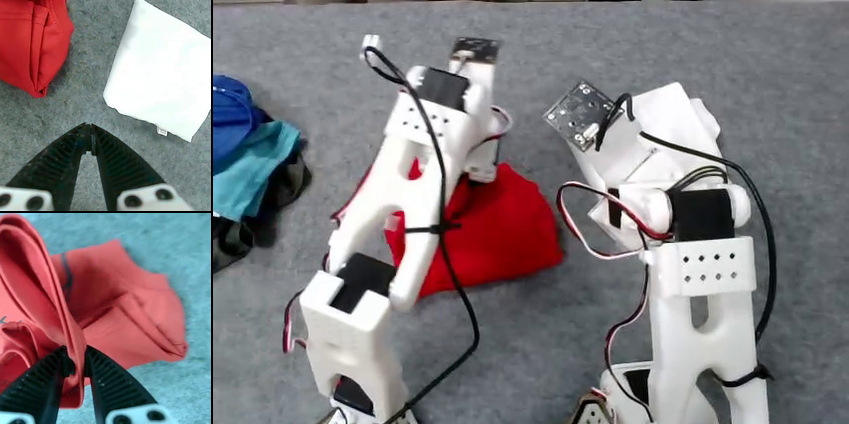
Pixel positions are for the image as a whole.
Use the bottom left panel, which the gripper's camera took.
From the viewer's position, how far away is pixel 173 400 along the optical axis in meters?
0.250

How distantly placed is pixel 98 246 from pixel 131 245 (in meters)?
0.029

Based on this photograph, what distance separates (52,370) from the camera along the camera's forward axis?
99 millimetres

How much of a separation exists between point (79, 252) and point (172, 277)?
88 millimetres

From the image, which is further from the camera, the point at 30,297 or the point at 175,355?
the point at 175,355

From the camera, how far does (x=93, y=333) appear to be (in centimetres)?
20.1

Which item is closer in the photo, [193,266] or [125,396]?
[125,396]

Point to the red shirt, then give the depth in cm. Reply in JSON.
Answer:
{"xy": [119, 313], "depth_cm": 19.7}

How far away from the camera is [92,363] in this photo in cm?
10.6

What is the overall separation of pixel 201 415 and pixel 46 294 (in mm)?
241

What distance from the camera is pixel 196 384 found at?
0.246 meters

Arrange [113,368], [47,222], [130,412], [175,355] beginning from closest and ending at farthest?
[130,412], [113,368], [47,222], [175,355]

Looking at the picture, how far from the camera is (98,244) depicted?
184 millimetres

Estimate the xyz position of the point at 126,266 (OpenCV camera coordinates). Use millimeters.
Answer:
(18, -46, 189)

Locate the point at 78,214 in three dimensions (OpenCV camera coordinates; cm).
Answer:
(-2.2, -8.6, 17.4)

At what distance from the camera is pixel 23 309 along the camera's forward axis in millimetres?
110

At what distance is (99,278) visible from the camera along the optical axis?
190 millimetres
